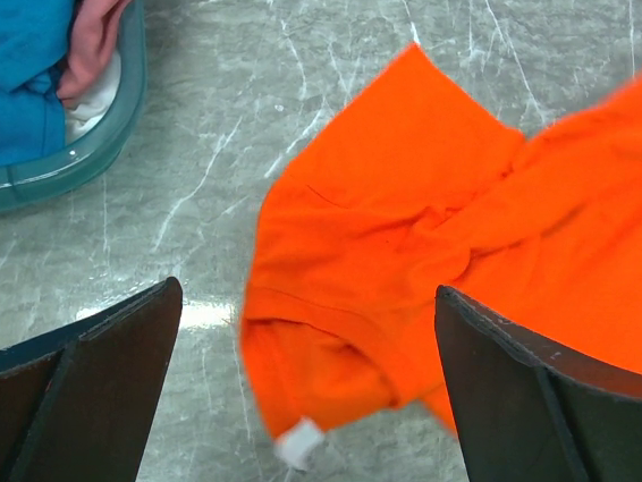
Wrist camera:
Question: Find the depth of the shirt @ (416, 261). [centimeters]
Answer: 34 centimeters

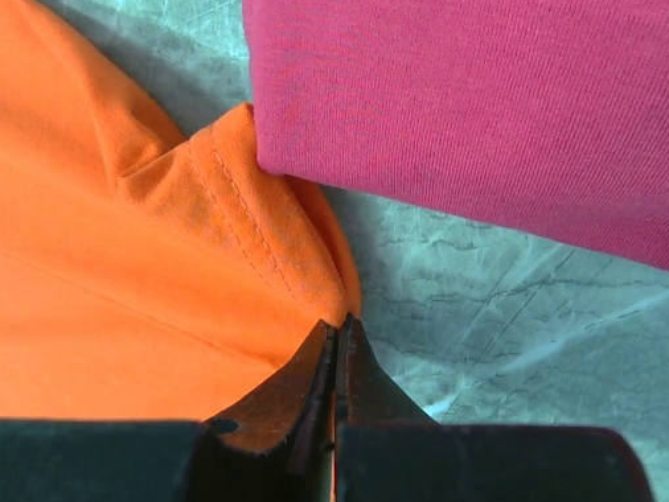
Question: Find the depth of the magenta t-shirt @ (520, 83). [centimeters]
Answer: 8 centimeters

